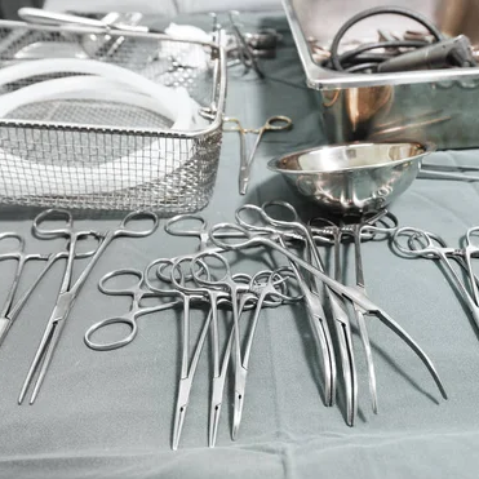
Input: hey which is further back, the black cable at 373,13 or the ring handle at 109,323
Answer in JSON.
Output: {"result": "black cable"}
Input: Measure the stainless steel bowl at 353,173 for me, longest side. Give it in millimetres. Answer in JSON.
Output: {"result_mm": 124}
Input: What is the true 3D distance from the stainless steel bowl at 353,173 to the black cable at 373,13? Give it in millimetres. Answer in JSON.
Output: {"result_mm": 264}
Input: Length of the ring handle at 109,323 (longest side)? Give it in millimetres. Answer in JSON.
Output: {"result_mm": 40}
